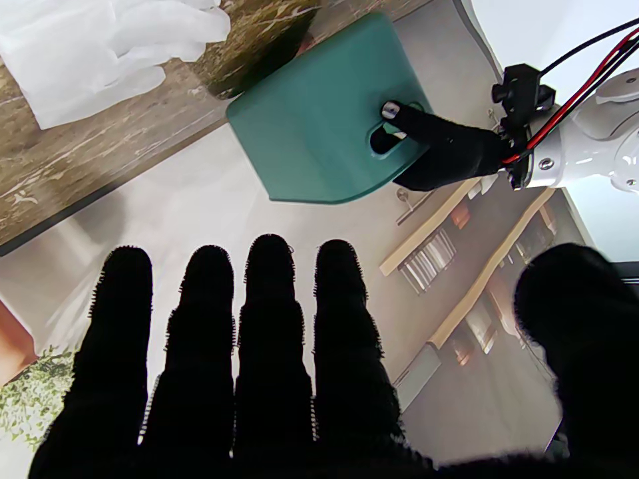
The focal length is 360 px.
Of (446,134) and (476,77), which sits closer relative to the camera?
(446,134)

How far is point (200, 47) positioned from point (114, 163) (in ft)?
0.824

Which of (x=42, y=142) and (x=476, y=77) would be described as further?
(x=476, y=77)

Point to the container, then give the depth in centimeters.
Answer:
(311, 127), 35.4 centimeters

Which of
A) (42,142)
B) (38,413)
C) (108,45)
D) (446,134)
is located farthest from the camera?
(38,413)

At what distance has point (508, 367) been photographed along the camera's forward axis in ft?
3.189

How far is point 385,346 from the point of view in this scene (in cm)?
77.9

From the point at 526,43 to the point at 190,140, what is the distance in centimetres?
98.4

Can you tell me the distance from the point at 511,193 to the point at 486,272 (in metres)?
0.252

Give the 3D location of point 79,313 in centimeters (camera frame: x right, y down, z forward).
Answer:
(-36.3, 11.2, 50.8)

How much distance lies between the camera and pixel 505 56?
109.9cm

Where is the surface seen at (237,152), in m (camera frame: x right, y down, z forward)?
(-0.157, -0.165, 0.677)

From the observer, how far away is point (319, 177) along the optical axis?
38.0cm

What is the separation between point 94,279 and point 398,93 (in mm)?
494

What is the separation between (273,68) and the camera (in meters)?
0.478

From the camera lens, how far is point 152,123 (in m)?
0.360

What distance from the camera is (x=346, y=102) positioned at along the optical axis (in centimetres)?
34.8

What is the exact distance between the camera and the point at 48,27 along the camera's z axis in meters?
0.137
